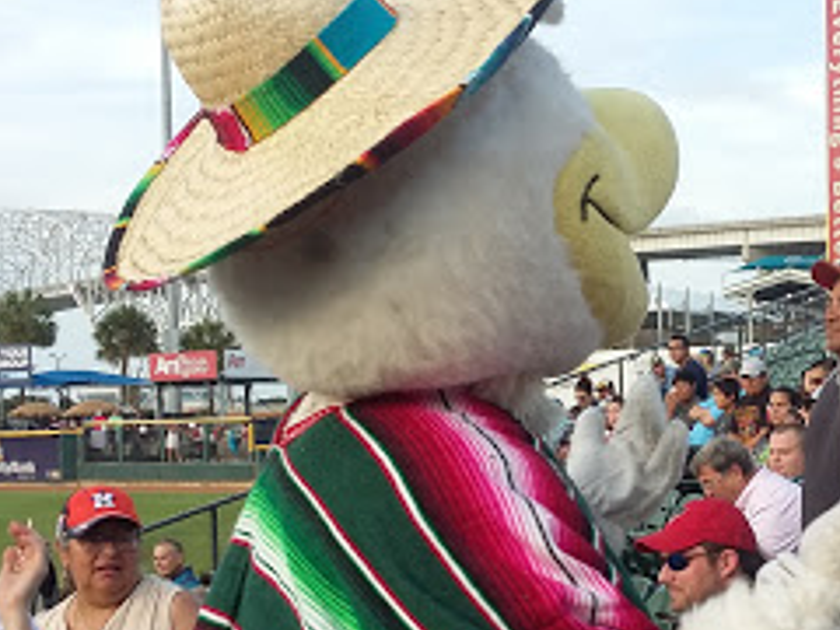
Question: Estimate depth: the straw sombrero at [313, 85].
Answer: 236.9 cm.

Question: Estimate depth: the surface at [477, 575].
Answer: 220.7 cm.

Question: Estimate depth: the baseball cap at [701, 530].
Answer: 443.1 cm.

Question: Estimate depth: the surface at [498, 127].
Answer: 238.3 cm.

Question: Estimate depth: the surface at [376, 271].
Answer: 234.4 cm.

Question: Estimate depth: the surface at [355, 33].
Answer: 238.9 cm.

